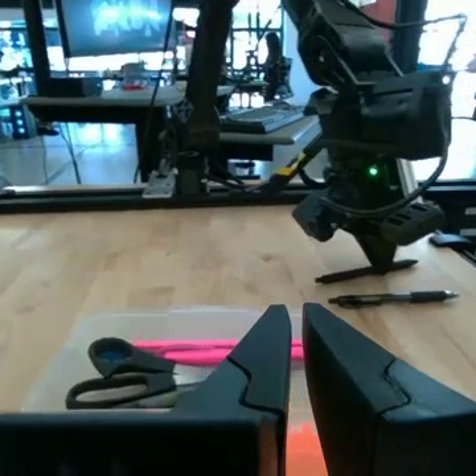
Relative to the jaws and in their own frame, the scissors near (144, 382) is 0.091 meters to the left, 0.152 meters down and 0.168 meters forward.
